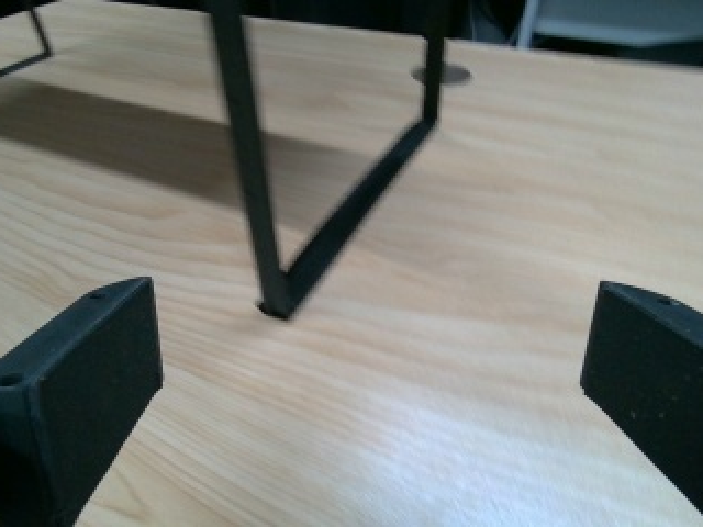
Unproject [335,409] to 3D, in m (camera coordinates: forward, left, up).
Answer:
(0.147, 0.005, -0.045)

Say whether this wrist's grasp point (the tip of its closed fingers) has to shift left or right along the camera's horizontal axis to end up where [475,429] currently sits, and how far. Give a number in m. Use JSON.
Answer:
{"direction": "right", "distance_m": 0.033}

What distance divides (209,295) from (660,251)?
182 millimetres

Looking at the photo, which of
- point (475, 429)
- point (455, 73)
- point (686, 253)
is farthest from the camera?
point (455, 73)

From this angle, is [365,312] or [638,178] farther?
[638,178]

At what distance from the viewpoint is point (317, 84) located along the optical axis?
0.33 m

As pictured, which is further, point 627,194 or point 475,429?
point 627,194

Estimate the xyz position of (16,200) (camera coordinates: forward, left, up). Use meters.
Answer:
(0.231, 0.169, 0.032)

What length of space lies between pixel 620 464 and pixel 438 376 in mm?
54

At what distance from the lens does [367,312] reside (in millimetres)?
175

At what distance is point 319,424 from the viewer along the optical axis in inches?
5.62

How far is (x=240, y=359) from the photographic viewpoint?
0.524 feet

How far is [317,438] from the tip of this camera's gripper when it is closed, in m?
0.05

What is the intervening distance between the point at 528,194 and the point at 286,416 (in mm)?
157

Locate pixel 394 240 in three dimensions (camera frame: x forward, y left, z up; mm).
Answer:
(205, -18, 10)

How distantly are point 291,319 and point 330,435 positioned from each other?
48 mm

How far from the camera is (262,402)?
0.15 m

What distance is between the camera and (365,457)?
5.34 inches

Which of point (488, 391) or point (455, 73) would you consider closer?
point (488, 391)

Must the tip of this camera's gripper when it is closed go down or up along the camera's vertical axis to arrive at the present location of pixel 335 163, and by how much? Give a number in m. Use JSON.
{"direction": "up", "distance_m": 0.059}

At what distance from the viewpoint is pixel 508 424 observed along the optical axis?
5.64 inches

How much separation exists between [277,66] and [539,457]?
319 mm

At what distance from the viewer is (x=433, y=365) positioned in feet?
0.52

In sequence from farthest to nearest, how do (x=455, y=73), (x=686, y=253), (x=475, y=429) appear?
(x=455, y=73), (x=686, y=253), (x=475, y=429)

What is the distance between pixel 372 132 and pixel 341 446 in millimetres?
191

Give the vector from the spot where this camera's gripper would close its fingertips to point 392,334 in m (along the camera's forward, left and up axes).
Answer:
(0.055, -0.011, -0.019)

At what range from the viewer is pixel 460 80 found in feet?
1.10
